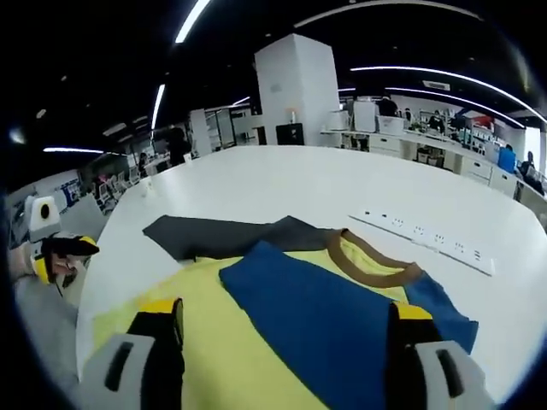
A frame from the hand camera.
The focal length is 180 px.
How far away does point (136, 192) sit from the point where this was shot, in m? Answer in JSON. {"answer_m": 0.789}
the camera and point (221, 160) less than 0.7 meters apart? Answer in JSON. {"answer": false}
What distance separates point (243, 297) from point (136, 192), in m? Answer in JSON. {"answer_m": 1.037}
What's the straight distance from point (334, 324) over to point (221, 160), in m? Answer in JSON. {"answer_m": 1.106}
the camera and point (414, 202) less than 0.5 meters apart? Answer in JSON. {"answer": true}
